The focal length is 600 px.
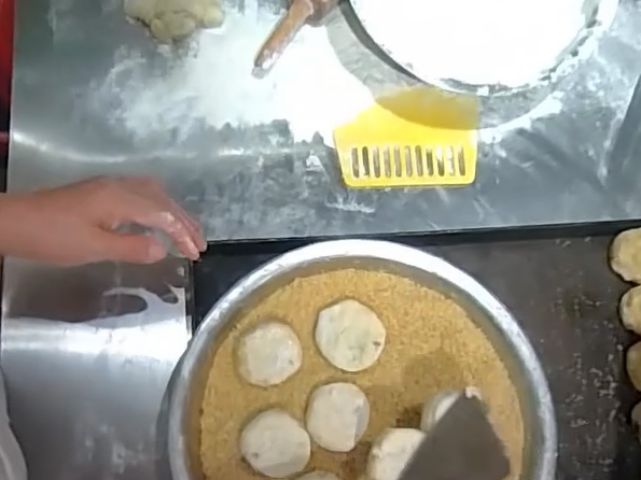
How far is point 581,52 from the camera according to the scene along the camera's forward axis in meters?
0.671

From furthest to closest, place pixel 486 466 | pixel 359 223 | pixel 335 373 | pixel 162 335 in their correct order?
pixel 359 223 > pixel 162 335 > pixel 335 373 > pixel 486 466

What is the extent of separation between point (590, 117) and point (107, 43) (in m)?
0.557

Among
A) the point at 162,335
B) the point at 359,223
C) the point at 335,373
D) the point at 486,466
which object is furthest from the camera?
the point at 359,223

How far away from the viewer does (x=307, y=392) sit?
1.743 ft

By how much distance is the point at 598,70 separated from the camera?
0.757m

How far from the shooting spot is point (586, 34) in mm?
677

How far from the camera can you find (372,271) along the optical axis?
1.873 feet

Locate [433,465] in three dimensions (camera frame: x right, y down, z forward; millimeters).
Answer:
(90, 181, 471)

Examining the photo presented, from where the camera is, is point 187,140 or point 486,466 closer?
point 486,466

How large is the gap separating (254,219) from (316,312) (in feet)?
0.498

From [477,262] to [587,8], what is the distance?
0.299 m

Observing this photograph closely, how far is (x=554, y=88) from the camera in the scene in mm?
742

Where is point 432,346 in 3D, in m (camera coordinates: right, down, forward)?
(0.103, 0.101, 0.564)

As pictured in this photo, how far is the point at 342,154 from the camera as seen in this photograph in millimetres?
685

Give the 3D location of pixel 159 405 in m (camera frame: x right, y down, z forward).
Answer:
(-0.164, 0.169, 0.586)

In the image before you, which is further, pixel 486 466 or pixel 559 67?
pixel 559 67

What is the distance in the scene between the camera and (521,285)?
66.8 cm

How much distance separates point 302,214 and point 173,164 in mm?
153

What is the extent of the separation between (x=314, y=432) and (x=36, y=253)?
272mm

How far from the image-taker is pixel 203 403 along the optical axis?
53.0 centimetres

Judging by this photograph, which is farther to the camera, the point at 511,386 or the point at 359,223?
the point at 359,223
